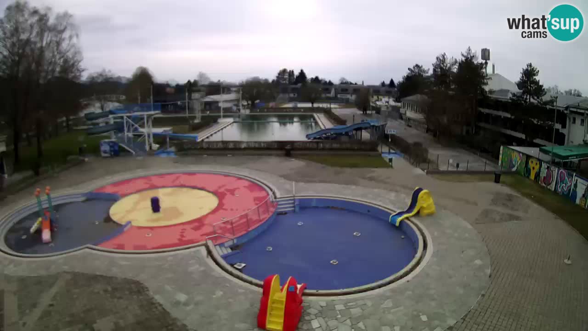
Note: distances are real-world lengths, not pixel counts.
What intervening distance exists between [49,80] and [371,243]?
28.5m

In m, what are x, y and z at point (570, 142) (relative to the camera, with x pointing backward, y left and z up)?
(-28.34, -20.38, 1.71)

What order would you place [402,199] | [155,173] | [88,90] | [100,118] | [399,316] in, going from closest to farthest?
[399,316], [402,199], [155,173], [100,118], [88,90]

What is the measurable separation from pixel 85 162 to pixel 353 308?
25.6 meters

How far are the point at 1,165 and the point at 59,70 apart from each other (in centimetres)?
1131

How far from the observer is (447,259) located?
13266 millimetres

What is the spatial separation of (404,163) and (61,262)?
886 inches

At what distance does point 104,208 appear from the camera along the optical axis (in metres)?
19.7

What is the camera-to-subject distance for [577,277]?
1216 cm

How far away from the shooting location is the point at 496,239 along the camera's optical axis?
15008mm

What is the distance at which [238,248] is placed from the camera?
15.3m

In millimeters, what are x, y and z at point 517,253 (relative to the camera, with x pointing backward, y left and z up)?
(-13805, -8028, -3160)

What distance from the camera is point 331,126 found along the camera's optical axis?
170 feet

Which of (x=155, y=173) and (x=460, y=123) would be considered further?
(x=460, y=123)

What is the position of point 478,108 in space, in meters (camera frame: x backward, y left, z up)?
(-39.34, -18.93, 5.81)

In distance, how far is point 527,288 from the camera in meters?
11.4

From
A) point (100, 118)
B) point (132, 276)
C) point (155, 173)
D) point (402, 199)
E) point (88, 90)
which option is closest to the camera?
point (132, 276)

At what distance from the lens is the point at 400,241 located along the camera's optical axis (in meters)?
16.1

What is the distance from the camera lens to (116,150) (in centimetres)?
3098

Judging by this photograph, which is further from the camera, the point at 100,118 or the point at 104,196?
the point at 100,118

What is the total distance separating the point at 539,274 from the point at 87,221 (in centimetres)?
1845

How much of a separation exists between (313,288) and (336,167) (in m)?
15.8

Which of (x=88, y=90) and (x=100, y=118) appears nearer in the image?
(x=100, y=118)
